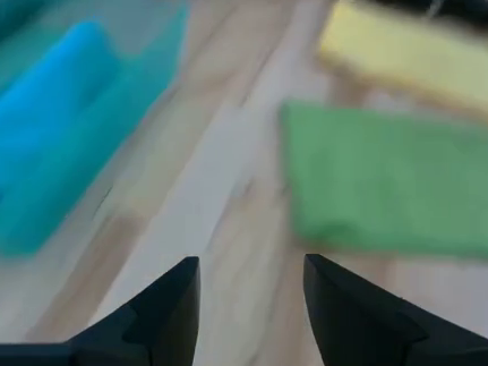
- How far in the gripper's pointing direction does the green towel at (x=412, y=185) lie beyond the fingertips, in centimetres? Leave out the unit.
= 19.5
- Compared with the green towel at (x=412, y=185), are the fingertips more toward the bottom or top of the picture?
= Bottom.
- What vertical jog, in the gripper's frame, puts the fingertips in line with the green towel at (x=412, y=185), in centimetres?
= down 3.0
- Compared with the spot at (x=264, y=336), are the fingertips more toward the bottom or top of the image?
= Top.
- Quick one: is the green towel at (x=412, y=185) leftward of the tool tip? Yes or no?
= No.
